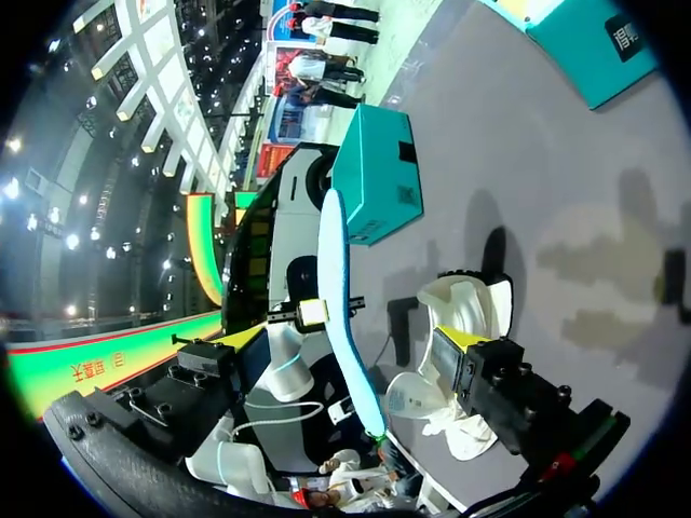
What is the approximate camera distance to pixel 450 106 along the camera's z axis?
0.359m

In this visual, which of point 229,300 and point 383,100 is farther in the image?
point 383,100

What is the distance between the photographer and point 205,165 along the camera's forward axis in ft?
19.382

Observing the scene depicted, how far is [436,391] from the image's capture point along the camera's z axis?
0.222 meters

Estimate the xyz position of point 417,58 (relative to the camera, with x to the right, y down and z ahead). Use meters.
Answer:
(0.192, -0.529, 0.452)

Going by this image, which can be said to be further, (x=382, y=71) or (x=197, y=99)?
(x=197, y=99)

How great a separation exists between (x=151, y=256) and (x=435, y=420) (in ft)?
21.844

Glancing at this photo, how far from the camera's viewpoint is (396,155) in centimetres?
48.9

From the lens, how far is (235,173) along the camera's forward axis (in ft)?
21.062

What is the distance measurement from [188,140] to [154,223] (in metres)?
2.712

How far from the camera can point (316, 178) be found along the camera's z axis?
9.404 feet

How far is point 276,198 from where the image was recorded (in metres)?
2.728

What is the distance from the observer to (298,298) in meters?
0.316

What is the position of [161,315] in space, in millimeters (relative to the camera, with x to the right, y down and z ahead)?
(-5059, 1811, 4477)

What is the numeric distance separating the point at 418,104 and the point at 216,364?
0.626 m

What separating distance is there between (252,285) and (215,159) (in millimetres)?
5746

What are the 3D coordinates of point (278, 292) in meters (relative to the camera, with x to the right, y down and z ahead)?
(-0.802, 0.505, 2.505)

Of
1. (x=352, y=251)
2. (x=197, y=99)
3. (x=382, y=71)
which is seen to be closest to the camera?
(x=352, y=251)

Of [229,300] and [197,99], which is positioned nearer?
[229,300]

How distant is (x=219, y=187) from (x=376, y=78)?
5.648 metres

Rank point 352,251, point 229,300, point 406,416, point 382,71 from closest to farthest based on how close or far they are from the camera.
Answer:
point 406,416
point 352,251
point 229,300
point 382,71

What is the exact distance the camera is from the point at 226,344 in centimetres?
8.0

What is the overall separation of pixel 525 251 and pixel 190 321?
23.847 ft
